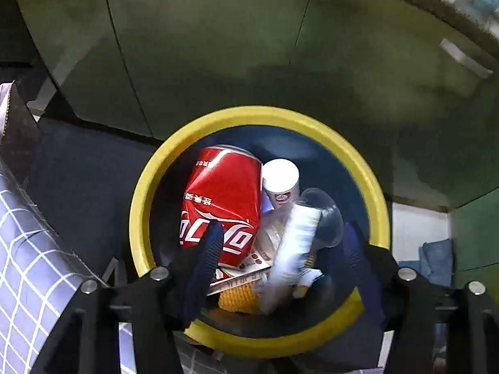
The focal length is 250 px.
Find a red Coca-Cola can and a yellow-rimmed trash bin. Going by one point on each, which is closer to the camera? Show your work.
Red Coca-Cola can: at (224, 184), depth ≈ 22.4 cm
Yellow-rimmed trash bin: at (329, 163), depth ≈ 27.2 cm
Comparison: 22.4 < 27.2
Closer: red Coca-Cola can
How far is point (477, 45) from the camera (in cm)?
31.1
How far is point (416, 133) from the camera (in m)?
0.57
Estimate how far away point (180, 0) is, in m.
0.35
